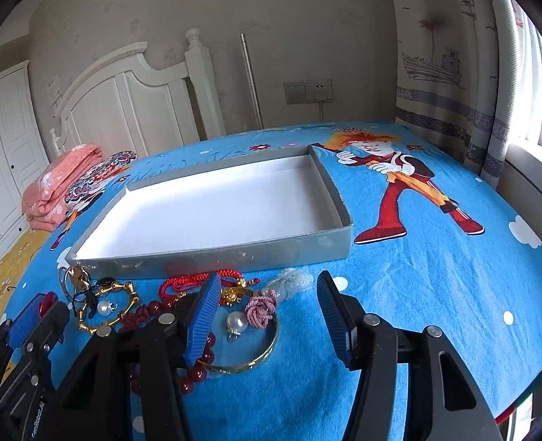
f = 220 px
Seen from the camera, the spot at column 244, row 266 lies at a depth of 16.4 centimetres.
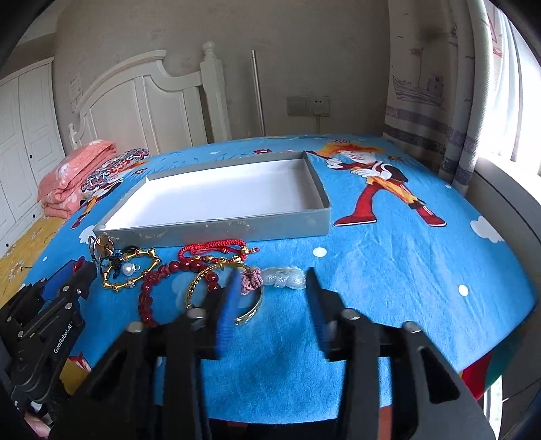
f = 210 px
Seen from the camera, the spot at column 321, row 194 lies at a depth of 22.6 centimetres.
